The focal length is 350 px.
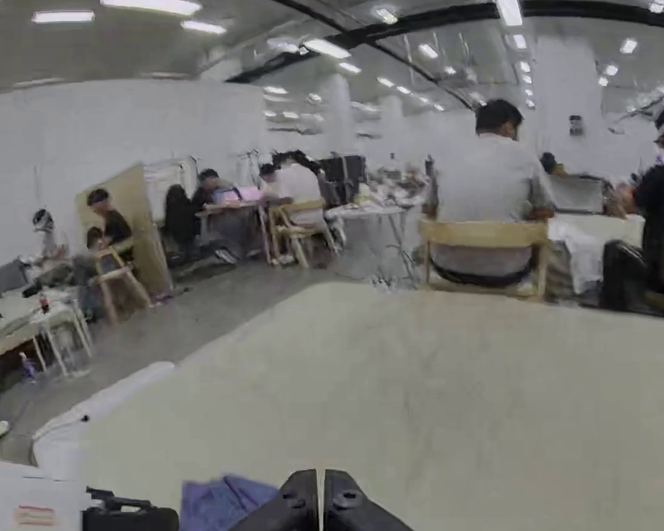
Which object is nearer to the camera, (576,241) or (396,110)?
(576,241)

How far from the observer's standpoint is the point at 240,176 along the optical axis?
5890mm

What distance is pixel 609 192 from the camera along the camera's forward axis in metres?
4.819

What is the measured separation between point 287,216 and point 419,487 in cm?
323.5

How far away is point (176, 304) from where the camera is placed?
10.142ft

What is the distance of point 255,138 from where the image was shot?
627.9 cm

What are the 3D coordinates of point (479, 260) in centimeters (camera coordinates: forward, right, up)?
(123.7, 55.1, 3.2)

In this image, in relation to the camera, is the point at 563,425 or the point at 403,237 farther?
the point at 403,237

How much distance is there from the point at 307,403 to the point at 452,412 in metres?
0.290

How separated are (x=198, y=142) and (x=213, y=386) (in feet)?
17.589

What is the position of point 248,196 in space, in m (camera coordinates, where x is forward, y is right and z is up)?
(3.872, -0.940, 0.803)

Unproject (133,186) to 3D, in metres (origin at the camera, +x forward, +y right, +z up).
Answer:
(2.992, -1.901, 0.826)

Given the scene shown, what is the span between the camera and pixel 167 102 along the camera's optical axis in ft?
15.606

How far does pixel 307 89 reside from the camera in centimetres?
727.0

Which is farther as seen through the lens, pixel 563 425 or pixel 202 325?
pixel 202 325

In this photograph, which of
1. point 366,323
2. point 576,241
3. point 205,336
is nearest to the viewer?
point 366,323

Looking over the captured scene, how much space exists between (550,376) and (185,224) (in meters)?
3.772

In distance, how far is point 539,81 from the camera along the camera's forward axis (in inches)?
196.89

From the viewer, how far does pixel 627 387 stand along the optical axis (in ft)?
1.735

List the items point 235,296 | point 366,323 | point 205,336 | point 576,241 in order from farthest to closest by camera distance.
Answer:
point 235,296
point 205,336
point 576,241
point 366,323

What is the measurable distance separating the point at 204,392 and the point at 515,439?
671mm

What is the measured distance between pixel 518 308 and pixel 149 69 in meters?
6.024

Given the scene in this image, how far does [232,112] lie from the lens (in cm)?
587.1
